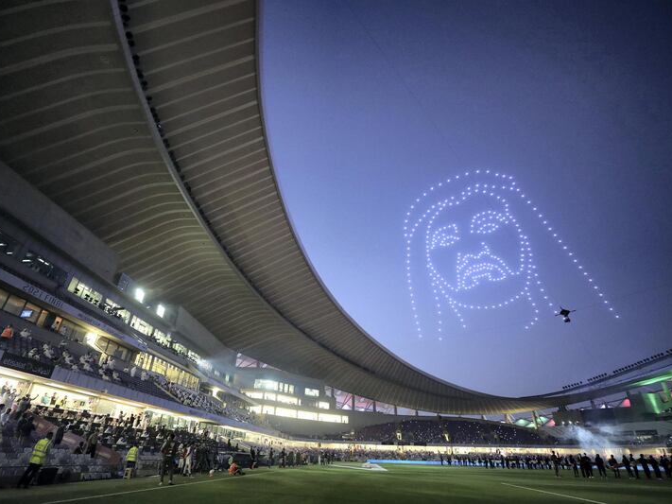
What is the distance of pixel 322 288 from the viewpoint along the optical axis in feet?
149

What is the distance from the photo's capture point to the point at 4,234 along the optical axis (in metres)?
22.6

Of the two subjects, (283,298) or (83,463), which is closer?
(83,463)

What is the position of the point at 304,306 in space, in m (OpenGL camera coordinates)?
(-4.38, -7.60, -47.73)

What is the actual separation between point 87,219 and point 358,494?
2946 cm

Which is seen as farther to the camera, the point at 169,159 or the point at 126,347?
the point at 126,347

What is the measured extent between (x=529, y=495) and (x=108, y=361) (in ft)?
97.3

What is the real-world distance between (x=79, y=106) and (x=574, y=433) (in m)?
98.5

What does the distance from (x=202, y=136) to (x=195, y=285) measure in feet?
66.7

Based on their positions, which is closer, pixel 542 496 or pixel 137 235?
pixel 542 496

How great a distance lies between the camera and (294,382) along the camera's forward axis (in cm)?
7270

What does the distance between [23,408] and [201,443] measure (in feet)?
45.0

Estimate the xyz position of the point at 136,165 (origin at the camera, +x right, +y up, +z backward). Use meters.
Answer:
(-14.71, 6.33, -25.31)

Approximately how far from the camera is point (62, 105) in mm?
20555

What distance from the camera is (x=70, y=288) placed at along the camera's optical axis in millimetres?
27542

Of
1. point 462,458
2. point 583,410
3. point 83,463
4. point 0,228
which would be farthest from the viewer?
point 583,410

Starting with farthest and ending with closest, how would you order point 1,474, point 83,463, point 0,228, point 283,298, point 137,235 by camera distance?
point 283,298, point 137,235, point 0,228, point 83,463, point 1,474

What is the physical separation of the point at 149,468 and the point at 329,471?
11017mm

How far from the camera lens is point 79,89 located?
19844 mm

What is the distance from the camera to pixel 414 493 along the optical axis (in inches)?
415

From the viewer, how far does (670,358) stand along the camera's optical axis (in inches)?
2400

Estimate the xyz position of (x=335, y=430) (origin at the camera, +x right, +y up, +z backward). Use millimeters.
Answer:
(-297, -38728, -74744)

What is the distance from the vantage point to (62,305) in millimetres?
24209
